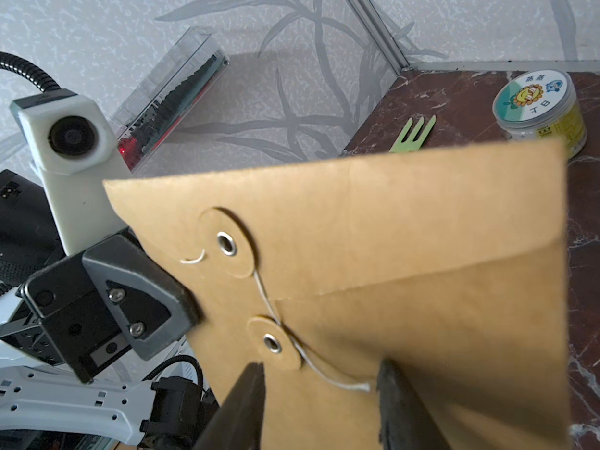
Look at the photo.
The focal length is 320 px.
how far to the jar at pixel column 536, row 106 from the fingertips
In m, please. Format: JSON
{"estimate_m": 0.411}
